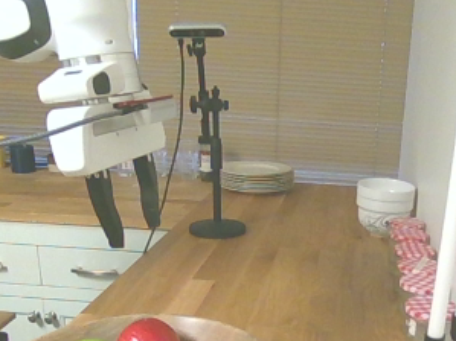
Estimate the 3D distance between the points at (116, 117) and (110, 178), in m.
0.08
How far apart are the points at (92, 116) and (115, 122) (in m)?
0.05
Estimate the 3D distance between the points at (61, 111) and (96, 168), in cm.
7.5
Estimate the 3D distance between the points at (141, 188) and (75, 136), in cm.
16.6
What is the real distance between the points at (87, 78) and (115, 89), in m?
0.04
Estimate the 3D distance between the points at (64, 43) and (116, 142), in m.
0.12
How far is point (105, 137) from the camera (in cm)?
71.6
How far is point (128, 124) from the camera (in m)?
0.77
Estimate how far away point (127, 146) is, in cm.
76.0
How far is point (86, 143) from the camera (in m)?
0.67
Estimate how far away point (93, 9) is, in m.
0.68
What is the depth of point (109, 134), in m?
0.72
